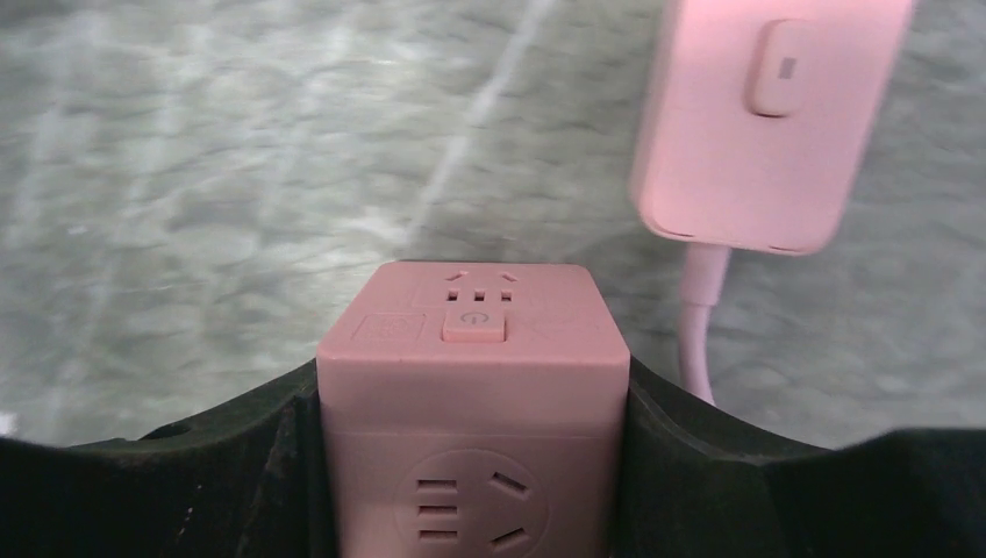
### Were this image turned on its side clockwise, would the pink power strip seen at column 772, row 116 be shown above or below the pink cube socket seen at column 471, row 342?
below

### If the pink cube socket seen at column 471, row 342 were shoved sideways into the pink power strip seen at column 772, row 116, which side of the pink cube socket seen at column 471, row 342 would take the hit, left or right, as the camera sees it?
right

